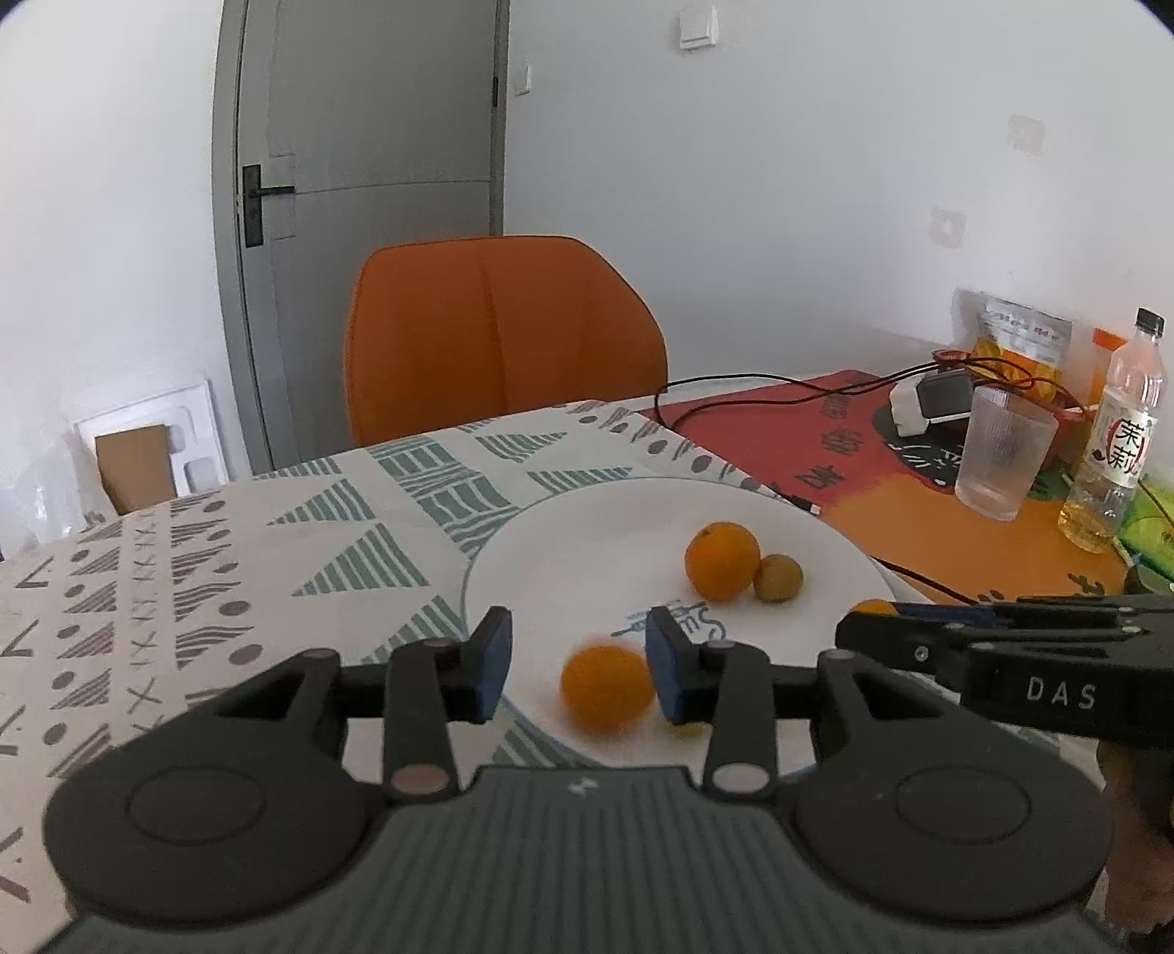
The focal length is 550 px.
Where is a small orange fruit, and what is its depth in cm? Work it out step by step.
Pixel: (723, 558)
Endpoints: (692, 584), (753, 535)
Size in the image = √((753 - 692)² + (584 - 535)²) = 78 px
Actual size ≈ 4.0 cm
Depth = focal length × actual size / size in the image = 550 × 4.0 / 78 = 28.2 cm
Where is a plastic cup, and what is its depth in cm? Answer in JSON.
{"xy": [1009, 432], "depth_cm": 35.3}
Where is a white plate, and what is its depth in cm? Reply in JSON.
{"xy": [580, 564], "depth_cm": 28.8}
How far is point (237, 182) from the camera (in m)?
1.068
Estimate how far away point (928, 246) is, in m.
0.617
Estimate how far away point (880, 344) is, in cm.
74.0
